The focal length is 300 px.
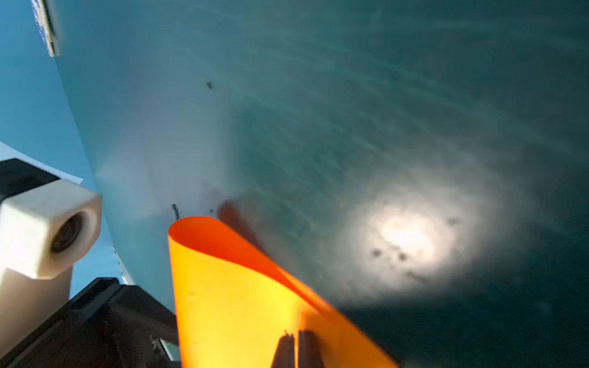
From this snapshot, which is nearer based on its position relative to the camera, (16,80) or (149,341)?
(149,341)

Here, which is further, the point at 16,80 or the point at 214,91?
the point at 16,80

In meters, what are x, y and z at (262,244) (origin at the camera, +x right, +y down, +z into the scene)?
(-0.011, 0.020, 0.105)

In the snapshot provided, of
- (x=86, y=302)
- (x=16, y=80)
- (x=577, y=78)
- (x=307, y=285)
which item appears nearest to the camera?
(x=577, y=78)

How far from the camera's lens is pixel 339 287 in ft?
0.260

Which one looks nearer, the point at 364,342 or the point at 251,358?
the point at 364,342

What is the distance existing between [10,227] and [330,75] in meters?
0.122

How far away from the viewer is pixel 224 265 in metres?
0.104

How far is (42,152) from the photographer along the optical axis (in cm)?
53.9

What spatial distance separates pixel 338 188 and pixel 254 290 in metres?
0.052

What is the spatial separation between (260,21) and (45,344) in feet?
0.526

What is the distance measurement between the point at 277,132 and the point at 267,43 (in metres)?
0.021

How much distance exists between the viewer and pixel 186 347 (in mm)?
121

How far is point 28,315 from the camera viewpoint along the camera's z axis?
131 millimetres

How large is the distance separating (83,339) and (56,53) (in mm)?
493

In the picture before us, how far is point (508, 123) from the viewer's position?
4.1 cm

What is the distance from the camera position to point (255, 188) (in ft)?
0.320

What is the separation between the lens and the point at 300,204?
8.2 cm

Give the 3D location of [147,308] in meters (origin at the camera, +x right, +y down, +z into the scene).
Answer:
(-0.080, 0.063, 0.159)

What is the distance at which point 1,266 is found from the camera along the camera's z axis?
111 mm

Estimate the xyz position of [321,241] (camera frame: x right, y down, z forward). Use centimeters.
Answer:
(0.7, 1.4, 7.9)

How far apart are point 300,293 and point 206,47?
0.259 feet

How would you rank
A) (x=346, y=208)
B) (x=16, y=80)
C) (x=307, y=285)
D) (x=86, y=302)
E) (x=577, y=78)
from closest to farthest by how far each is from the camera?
(x=577, y=78)
(x=346, y=208)
(x=307, y=285)
(x=86, y=302)
(x=16, y=80)
